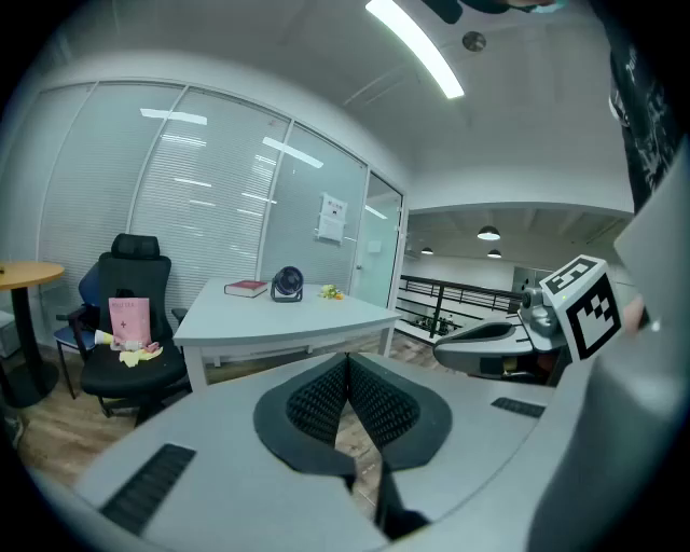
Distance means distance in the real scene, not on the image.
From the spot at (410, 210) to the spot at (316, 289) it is 2.4 meters.
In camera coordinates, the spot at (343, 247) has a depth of 1.9 meters.
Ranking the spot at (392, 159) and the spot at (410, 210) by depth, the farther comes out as the spot at (410, 210).
